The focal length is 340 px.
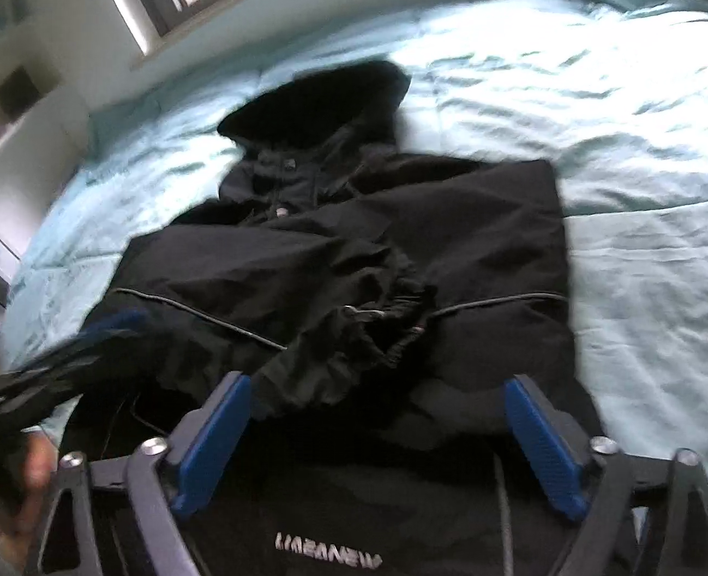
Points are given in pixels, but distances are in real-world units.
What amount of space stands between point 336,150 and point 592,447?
347mm

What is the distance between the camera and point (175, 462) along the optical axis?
6.7 centimetres

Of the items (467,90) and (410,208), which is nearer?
(410,208)

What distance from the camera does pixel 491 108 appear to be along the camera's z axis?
1.083ft

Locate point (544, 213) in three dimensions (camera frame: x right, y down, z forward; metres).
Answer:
(0.141, -0.056, 0.219)

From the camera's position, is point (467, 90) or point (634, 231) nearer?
point (634, 231)

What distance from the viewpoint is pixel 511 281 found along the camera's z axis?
0.671 ft

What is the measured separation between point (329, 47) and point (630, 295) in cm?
70.0

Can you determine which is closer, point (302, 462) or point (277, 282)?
point (302, 462)

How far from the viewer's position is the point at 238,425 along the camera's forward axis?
0.329 ft

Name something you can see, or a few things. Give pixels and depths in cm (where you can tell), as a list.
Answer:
- gathered cuff (376,313)
- black hooded jacket (464,247): 23.7 cm
- light blue quilt (654,192): 19.4 cm

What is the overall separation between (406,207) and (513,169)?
0.318 ft

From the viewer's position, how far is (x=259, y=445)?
0.210 m

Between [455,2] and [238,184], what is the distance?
0.599 metres

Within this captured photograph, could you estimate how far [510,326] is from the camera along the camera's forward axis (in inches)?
7.43

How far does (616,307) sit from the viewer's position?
189 mm

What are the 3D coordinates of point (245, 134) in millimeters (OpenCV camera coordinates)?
(-157, -217, 428)

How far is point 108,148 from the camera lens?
2.794 feet
